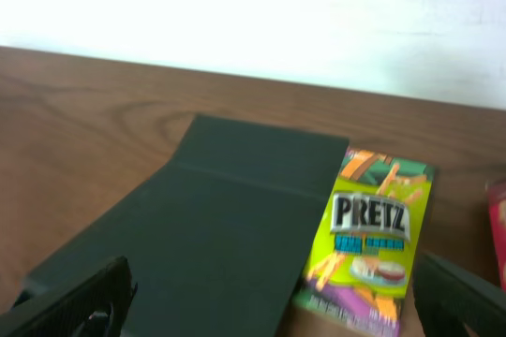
Operator: Is the gripper's left side, from the camera's view, the side facing the lid at <223, 215>?
Robot: Yes
Operator: If the camera panned left, would the green-yellow Pretz box at <368, 233>'s distance from the centre of the view grow?
Robot: Yes
